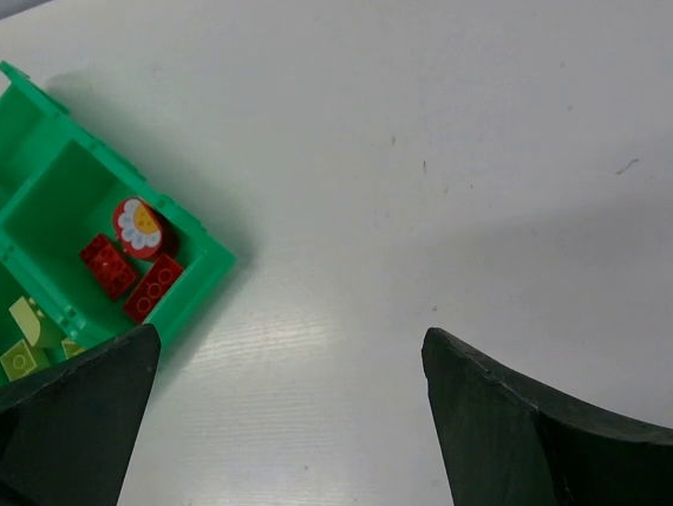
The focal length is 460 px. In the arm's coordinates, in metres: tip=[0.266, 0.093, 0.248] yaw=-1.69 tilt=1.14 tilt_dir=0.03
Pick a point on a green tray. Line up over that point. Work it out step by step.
Green tray: at (18, 198)
Where the gripper would land: (392, 372)
Gap right in the picture ≈ -0.300 m
Gap up in the picture ≈ 0.147 m
Picture right, in the arm's axes = (cos(yaw), sin(yaw)) = (cos(-1.69), sin(-1.69)) = (-0.119, -0.993)
Picture up, in the arm's axes = (-sin(yaw), cos(yaw)) = (0.993, -0.119)
Move = gap right · picture right + gap up · picture up = -0.300 · (-0.119, -0.993) + 0.147 · (0.993, -0.119) = (0.182, 0.280) m
Target = tip + move = (0.266, 0.093) + (0.182, 0.280) = (0.448, 0.373) m
Length of the move = √(0.182² + 0.280²) = 0.334 m
Lined up already (within 0.02 m)? 0.334 ≥ 0.02, so no
